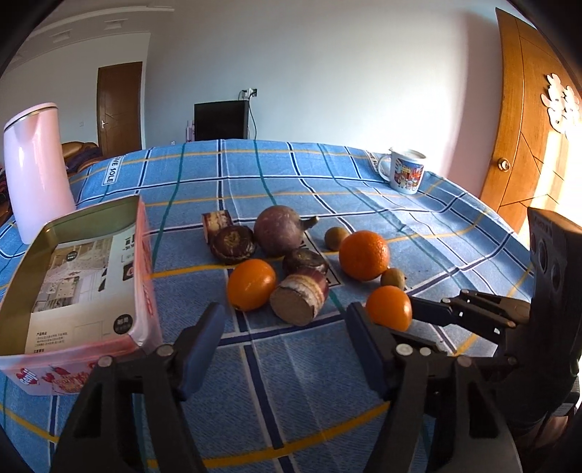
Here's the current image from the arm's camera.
(1) camera to the point at (172, 99) distance pls
Use centimeters. A rough figure will do.
Solution: 222
(2) Is the camera closer to the point at (297, 83) than to the point at (371, 221)? (yes/no)
Solution: No
(3) Depth to the point at (332, 420), please. Use centimeters. A rough figure will do.
Solution: 10
(4) the camera and the point at (251, 271) less than 7.9 cm apart? (yes/no)
Solution: No
(5) From the camera, how far is the point at (220, 207)? Use centimeters. A rough figure will do.
Solution: 29
(6) What distance is the point at (444, 348) from the camera at? Use centimeters. A rough figure will do.
Solution: 14
(7) How far is the point at (444, 348) located from the point at (172, 99)? Use centimeters. A rough figure will do.
Solution: 338
